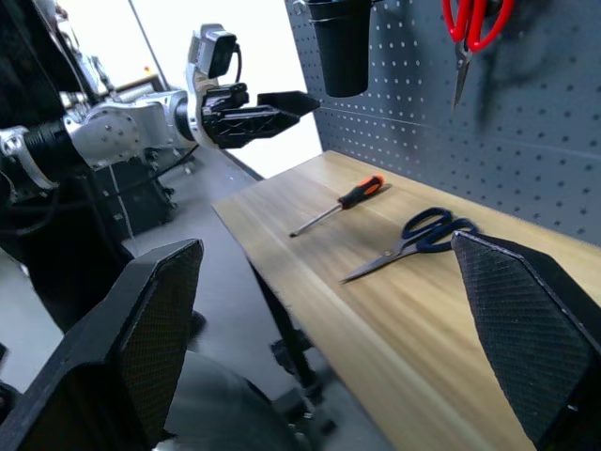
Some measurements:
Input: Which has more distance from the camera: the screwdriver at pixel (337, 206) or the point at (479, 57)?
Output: the screwdriver at pixel (337, 206)
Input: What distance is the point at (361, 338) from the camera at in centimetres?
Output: about 37.2 centimetres
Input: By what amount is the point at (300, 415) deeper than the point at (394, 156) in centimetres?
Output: about 31.1 centimetres
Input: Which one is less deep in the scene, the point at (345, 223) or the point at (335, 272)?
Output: the point at (335, 272)
